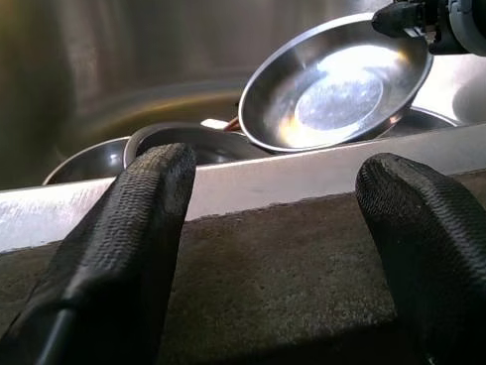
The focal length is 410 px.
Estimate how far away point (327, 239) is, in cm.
10.3
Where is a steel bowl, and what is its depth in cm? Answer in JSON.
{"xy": [342, 81], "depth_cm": 34.3}
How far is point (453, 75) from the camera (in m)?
0.36
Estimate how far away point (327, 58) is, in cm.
36.7
